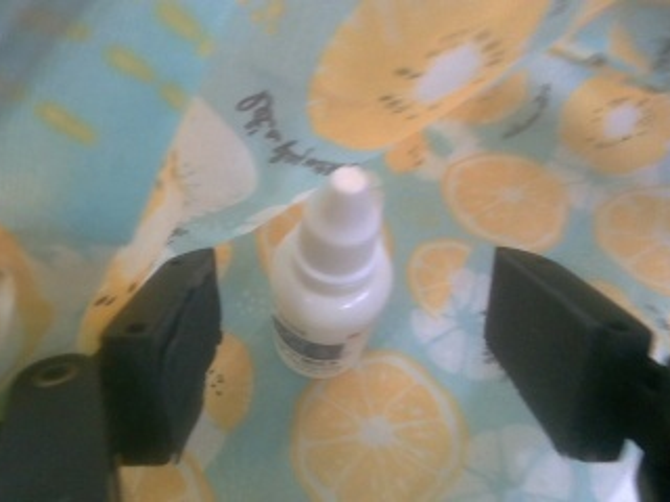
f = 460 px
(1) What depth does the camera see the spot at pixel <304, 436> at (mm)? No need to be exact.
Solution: Approx. 136 mm.
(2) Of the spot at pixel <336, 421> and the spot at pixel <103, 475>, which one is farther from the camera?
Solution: The spot at pixel <336, 421>.
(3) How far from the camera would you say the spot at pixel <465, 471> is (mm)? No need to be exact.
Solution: Approx. 133 mm.
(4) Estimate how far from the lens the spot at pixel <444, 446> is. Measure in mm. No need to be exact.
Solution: Approx. 138 mm.
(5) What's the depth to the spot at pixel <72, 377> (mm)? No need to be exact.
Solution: Approx. 60 mm.
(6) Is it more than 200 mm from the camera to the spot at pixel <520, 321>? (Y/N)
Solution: N.
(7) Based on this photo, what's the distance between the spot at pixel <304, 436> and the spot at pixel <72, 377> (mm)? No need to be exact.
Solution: Approx. 89 mm.
